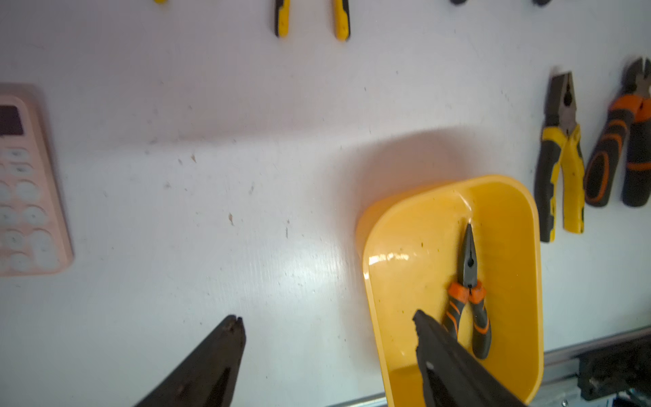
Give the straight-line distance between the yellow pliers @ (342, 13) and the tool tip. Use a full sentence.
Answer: The yellow pliers @ (342, 13) lies roughly 23.0cm from the fingertips.
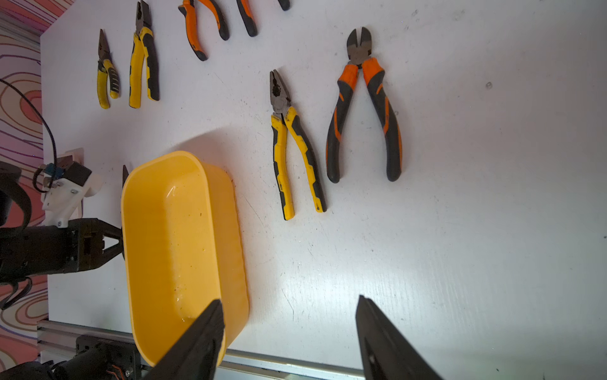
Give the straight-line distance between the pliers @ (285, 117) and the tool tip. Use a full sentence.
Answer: The pliers @ (285, 117) lies roughly 21.1cm from the fingertips.
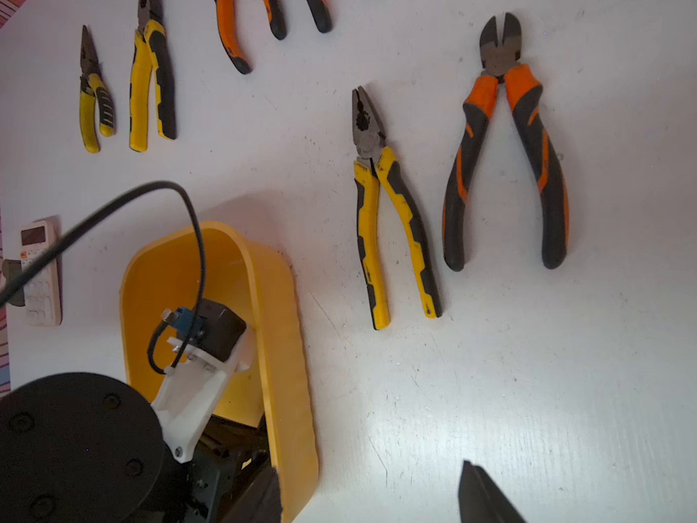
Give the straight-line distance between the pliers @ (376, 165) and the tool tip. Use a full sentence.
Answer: The pliers @ (376, 165) lies roughly 21.3cm from the fingertips.
